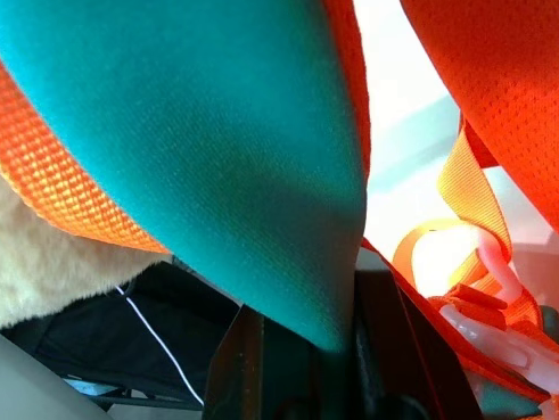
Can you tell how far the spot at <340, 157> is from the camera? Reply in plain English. Measured from the camera, the spot at <340, 157> is 62 millimetres away.
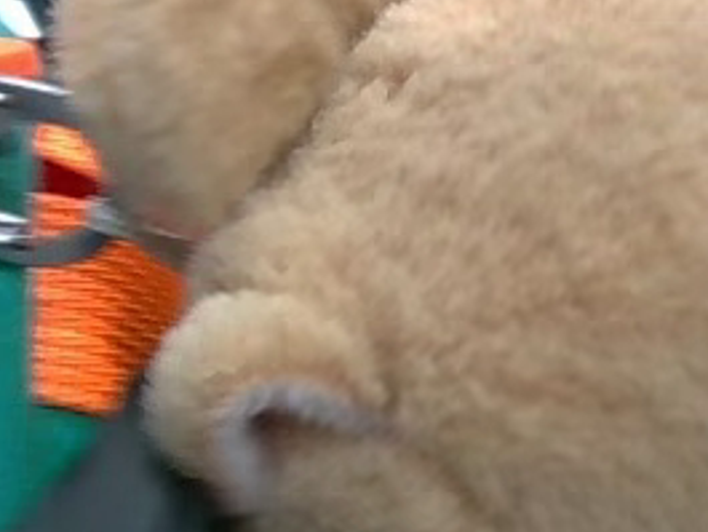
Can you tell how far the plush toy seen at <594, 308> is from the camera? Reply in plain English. Measured from the camera, the plush toy seen at <594, 308> is 66 millimetres away.
